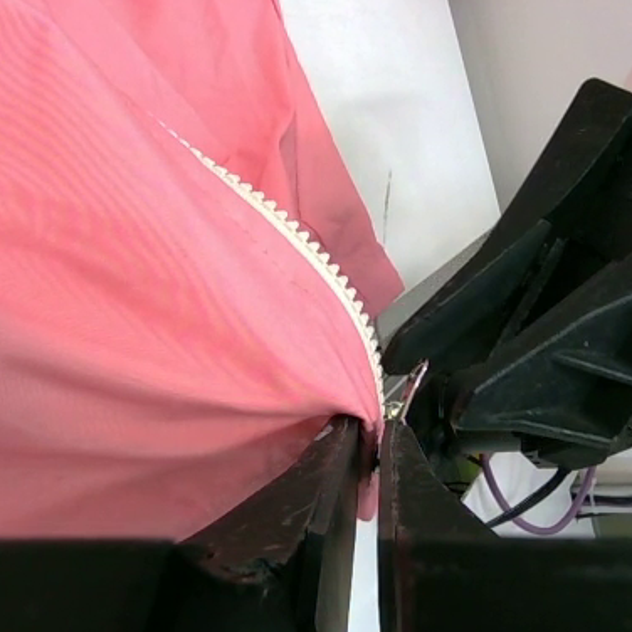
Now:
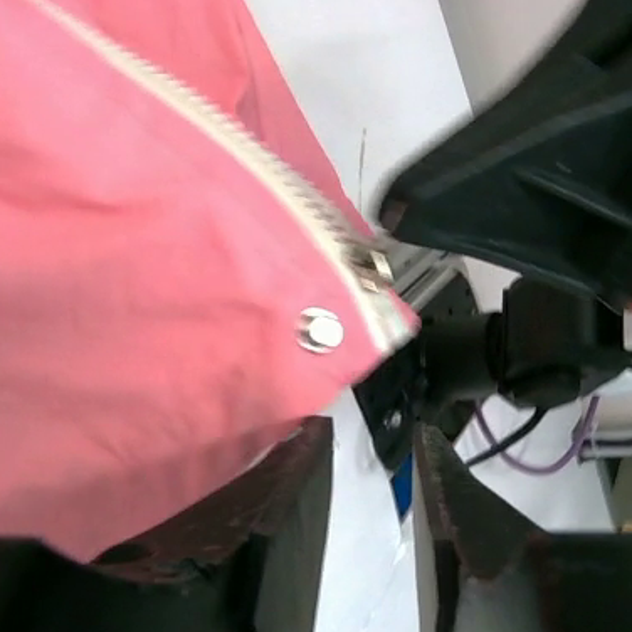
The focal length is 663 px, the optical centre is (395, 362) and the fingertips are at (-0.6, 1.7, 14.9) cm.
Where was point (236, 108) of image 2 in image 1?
[279, 143]
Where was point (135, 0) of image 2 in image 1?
[183, 29]
